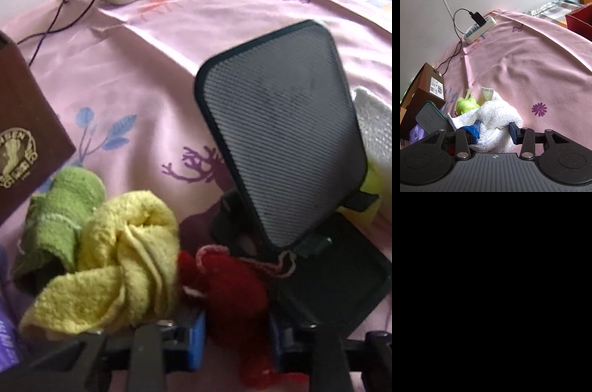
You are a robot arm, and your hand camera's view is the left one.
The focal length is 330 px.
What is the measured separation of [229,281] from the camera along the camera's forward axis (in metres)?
0.13

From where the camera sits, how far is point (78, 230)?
0.557 ft

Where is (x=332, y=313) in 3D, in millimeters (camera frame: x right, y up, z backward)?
(72, -63, -156)

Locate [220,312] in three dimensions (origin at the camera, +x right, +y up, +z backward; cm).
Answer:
(0.9, -4.6, -12.3)

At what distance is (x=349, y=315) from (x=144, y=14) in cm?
40.5

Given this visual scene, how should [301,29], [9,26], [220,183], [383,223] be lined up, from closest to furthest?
[301,29]
[383,223]
[220,183]
[9,26]

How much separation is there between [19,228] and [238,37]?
276mm

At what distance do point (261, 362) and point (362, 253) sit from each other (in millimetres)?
95

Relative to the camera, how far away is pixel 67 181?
0.608 ft

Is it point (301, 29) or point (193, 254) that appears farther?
point (193, 254)

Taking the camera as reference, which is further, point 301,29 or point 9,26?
point 9,26

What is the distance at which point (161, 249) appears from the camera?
0.531 ft

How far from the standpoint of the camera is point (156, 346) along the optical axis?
82mm

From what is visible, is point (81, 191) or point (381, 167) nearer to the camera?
point (381, 167)

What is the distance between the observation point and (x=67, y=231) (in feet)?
0.54

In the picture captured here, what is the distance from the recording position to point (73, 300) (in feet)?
0.48

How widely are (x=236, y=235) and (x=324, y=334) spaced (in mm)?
106

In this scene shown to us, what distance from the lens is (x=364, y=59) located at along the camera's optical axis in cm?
27.9

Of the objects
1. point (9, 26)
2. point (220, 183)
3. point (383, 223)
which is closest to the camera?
point (383, 223)

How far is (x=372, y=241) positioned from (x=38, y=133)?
237mm

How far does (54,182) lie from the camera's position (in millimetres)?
184

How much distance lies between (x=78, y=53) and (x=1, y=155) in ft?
0.67

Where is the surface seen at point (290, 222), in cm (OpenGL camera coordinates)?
(3.9, -1.1, -12.9)
